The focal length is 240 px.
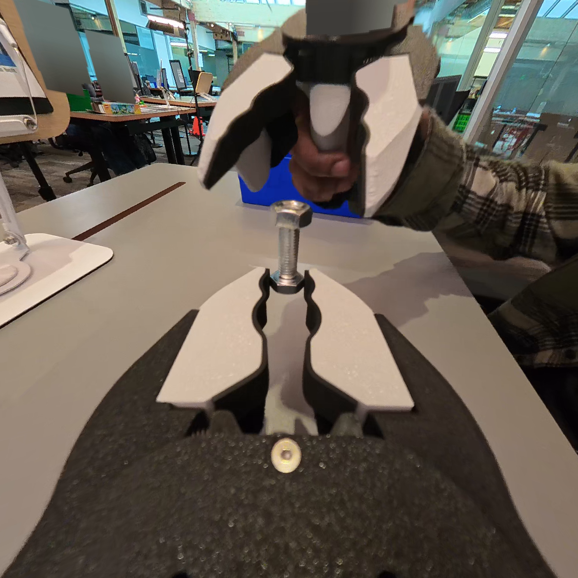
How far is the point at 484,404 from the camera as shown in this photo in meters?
0.212

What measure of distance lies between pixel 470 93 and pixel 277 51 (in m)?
5.557

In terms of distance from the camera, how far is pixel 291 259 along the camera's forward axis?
117 mm

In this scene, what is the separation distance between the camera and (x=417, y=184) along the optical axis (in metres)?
0.233

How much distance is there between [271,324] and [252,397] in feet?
0.642

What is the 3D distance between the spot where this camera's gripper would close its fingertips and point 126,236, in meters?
0.370

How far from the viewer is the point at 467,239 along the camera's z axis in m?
0.340

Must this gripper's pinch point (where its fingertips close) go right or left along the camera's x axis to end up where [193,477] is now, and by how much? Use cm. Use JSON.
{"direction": "left", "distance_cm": 1.7}

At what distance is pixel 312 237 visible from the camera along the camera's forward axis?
43.3 centimetres

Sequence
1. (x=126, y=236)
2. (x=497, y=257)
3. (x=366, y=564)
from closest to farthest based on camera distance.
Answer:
(x=366, y=564) → (x=497, y=257) → (x=126, y=236)

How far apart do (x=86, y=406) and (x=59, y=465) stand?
1.52 inches

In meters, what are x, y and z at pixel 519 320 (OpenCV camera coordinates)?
(0.342, 0.047, 0.360)

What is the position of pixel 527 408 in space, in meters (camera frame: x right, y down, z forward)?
(0.207, 0.104, 0.210)

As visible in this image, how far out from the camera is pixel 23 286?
0.925ft

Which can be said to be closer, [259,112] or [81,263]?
[259,112]

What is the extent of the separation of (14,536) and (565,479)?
0.349 m

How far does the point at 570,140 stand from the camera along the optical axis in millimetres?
2182

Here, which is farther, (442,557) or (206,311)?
(206,311)

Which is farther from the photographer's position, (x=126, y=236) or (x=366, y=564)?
(x=126, y=236)

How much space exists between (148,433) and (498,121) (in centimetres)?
452.5

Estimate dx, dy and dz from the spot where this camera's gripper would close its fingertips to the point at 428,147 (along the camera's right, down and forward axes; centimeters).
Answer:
(12.1, -11.3, 6.6)

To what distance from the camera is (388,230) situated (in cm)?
47.9

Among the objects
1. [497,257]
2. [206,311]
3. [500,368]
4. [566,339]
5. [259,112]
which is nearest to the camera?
[206,311]

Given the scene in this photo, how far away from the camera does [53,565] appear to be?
0.037m

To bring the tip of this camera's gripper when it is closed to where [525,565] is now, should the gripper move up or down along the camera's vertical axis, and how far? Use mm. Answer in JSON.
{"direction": "down", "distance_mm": 56}

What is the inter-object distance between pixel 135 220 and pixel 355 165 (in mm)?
422

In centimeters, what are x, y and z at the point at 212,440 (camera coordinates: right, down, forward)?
(-1.6, 3.2, 5.1)
